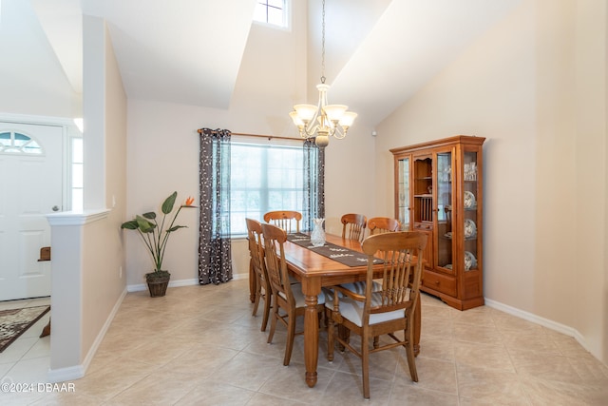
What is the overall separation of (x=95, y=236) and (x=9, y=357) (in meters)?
1.08

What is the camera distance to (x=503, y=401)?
1795 mm

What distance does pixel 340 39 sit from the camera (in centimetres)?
379

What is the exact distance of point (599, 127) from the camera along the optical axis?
227 cm

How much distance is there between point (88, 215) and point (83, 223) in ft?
0.23

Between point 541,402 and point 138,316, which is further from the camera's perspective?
point 138,316

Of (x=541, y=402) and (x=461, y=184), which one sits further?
(x=461, y=184)

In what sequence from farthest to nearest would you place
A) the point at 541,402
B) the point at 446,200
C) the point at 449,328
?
1. the point at 446,200
2. the point at 449,328
3. the point at 541,402

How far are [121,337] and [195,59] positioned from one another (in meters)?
2.80

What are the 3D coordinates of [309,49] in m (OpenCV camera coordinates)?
(0.08, -2.32, 4.61)

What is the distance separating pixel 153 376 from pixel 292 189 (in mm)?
3123

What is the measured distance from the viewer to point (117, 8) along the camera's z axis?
2.55m

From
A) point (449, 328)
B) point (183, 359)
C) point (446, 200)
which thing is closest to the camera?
point (183, 359)

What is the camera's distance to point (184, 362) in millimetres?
2236

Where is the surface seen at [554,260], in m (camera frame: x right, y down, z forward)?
(2.28, 0.52, 2.77)

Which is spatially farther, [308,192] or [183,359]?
[308,192]

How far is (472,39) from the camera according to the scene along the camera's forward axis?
3408 millimetres

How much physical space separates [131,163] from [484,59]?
4.35 meters

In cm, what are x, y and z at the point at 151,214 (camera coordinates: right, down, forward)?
(-186, 14, 371)

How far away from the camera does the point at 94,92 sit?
250cm

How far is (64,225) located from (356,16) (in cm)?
346

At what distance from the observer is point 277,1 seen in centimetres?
456

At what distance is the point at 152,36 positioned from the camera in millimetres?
2893
